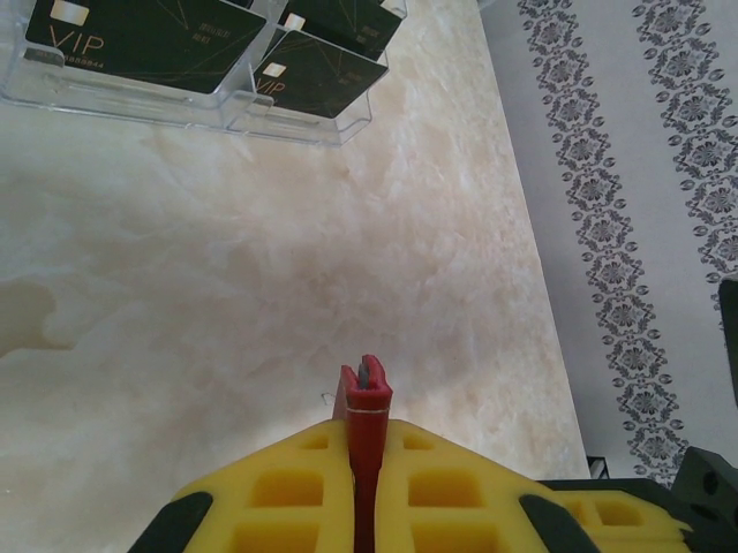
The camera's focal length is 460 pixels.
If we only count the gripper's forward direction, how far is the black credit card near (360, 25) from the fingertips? Still 226mm.
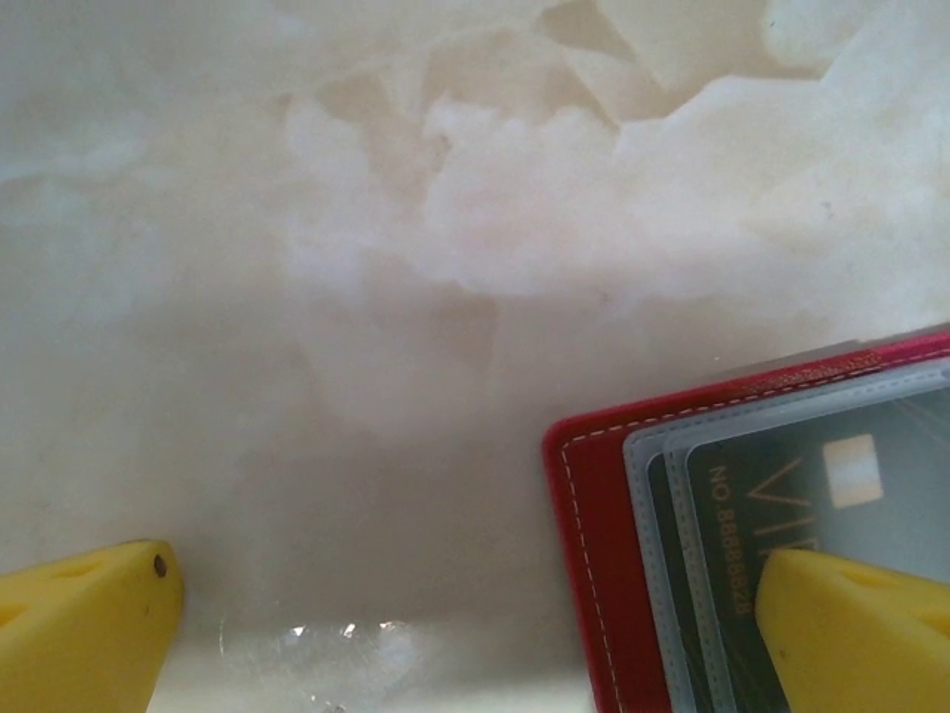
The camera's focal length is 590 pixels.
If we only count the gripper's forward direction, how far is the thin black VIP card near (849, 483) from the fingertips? Still 8mm.
